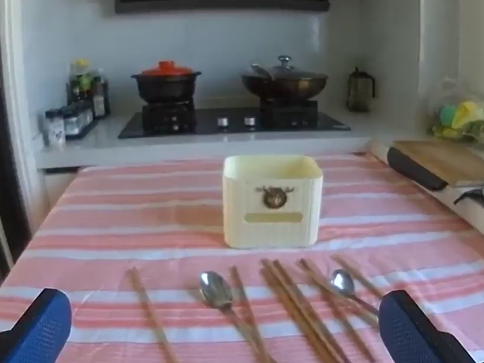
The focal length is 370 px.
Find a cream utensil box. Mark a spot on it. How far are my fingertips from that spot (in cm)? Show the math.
Where the fingertips would meet: at (222, 283), depth ≈ 13.1 cm
Cream utensil box: at (274, 193), depth ≈ 57.3 cm
Ahead = object depth − fingertip depth = 57.3 − 13.1 = 44.2 cm
Right of the fingertips ≈ 8.0 cm
Down from the fingertips ≈ -2.7 cm
Total distance = √(ahead² + right² + down²) = √(44.2² + 8.0² + (-2.7)²) = 45.0 cm
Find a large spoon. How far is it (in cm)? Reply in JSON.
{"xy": [215, 289], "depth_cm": 48.8}
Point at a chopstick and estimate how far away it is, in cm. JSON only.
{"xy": [132, 273], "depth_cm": 54.7}
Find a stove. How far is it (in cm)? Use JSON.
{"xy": [159, 117], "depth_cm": 123.5}
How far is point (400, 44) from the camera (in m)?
1.189
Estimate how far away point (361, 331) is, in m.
0.415
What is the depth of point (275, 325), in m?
0.436
